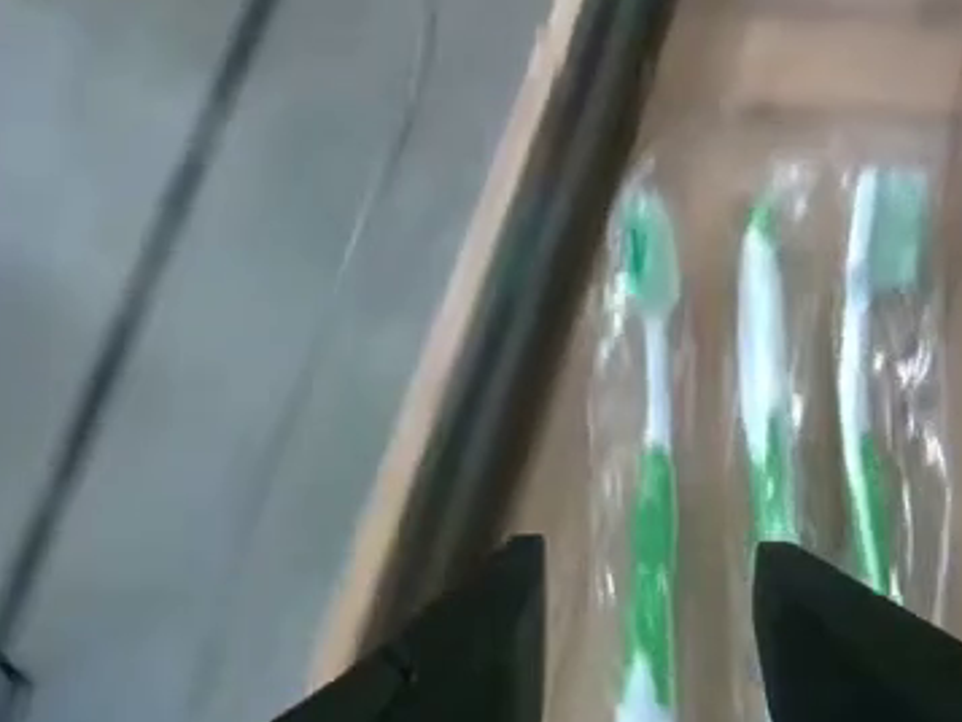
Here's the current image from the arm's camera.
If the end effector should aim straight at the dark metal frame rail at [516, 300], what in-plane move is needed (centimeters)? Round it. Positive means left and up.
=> (3, 1)
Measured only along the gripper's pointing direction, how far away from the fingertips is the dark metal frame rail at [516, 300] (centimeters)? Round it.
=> 13
